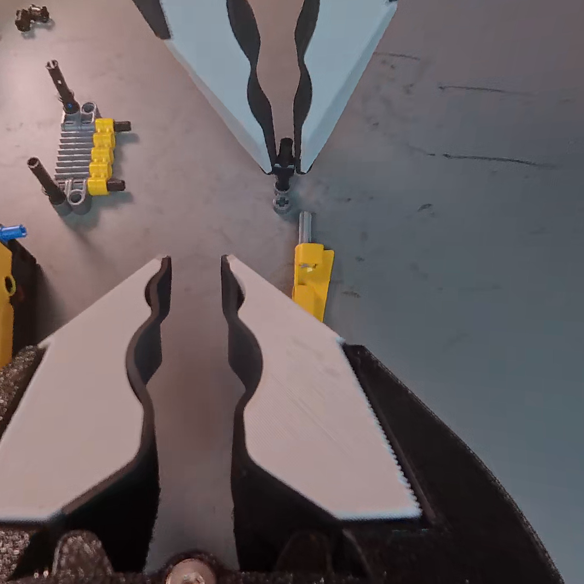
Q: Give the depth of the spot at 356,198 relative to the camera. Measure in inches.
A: about 7.7 in
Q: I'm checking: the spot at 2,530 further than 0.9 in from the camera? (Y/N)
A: Y
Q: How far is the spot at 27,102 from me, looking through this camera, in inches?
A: about 7.8 in
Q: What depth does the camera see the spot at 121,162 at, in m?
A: about 0.191 m
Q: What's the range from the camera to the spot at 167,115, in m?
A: about 0.202 m
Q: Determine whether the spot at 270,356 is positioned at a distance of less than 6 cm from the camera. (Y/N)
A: N
